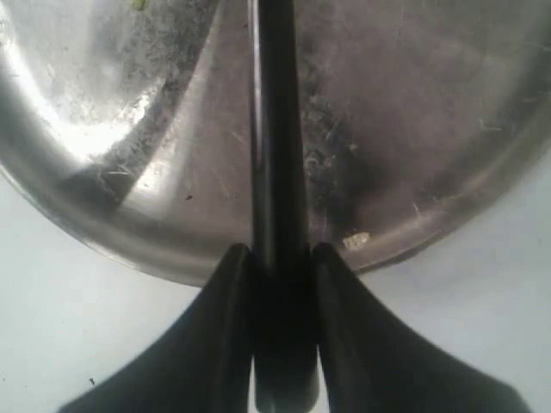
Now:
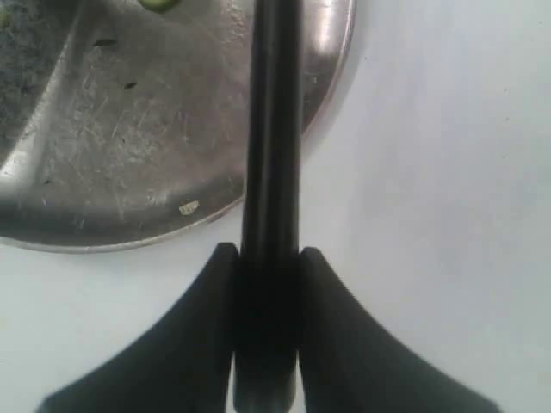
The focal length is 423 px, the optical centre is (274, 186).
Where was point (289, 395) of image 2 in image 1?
on the gripper
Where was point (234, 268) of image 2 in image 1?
on the gripper
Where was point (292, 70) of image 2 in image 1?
moved
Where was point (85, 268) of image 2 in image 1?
hidden
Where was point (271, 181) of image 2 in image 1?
moved
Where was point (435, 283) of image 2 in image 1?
out of view
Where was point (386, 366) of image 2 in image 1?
on the gripper
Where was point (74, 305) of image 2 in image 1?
hidden
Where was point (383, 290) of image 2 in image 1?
out of view
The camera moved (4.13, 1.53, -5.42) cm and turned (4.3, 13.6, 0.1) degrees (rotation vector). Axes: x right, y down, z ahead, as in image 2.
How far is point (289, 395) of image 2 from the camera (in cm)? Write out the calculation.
Same point in image 1: it moves with the camera, so can't triangulate
Estimated depth ~ 11.0 cm
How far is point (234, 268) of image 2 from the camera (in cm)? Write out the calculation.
Same point in image 1: it moves with the camera, so can't triangulate
Estimated depth ~ 10.7 cm
